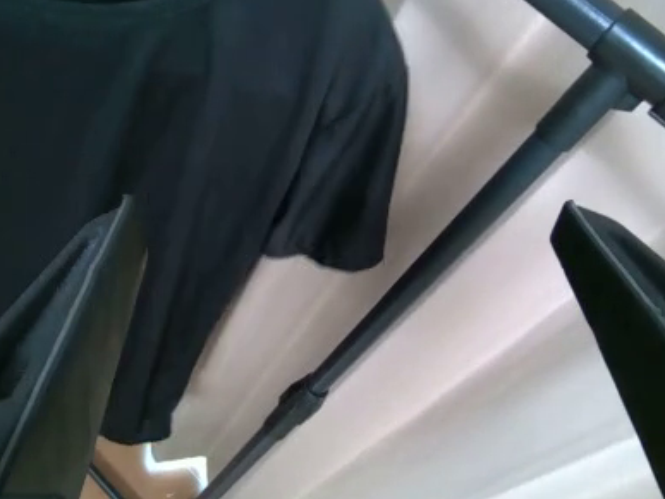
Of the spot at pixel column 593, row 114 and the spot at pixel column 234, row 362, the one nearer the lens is the spot at pixel column 593, row 114.
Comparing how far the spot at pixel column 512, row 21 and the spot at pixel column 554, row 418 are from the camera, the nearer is the spot at pixel column 512, row 21.
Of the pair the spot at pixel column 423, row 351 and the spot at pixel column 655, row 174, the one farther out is the spot at pixel column 423, row 351.
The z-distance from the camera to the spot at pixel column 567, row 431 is 64 cm.
